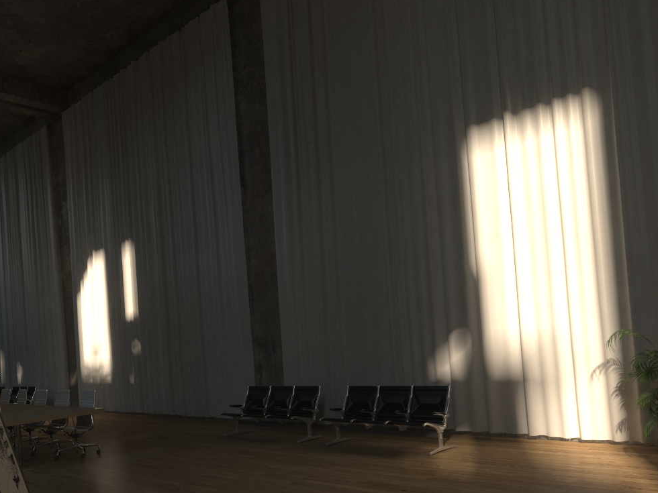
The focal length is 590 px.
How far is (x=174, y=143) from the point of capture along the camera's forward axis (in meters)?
13.7

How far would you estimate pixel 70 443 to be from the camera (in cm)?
1040

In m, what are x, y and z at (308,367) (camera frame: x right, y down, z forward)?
(-0.37, 2.17, 10.47)

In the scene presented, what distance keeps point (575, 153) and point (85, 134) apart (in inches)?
531

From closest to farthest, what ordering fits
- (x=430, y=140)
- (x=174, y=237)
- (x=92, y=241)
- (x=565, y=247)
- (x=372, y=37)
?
(x=565, y=247)
(x=430, y=140)
(x=372, y=37)
(x=174, y=237)
(x=92, y=241)

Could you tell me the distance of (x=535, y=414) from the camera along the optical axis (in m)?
7.63

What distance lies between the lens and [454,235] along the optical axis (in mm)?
8729

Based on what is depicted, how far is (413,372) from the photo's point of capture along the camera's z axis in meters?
8.98

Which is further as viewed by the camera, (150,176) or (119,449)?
(150,176)

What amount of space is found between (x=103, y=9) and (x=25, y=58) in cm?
331

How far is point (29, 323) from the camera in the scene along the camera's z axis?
749 inches

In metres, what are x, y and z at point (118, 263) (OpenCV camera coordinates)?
(-5.39, 0.46, 15.21)

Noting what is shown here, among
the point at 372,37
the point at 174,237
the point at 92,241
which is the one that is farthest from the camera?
the point at 92,241

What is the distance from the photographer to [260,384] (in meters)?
11.6

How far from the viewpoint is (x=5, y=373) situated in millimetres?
20241

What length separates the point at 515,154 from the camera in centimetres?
822

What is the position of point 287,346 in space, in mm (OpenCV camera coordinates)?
(-774, 1869, 10916)

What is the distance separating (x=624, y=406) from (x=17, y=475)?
671 cm

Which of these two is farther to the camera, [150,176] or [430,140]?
[150,176]

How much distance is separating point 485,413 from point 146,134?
34.5 feet

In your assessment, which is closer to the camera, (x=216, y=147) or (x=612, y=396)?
(x=612, y=396)

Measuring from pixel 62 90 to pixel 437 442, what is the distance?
1532 centimetres

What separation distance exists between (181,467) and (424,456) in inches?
125
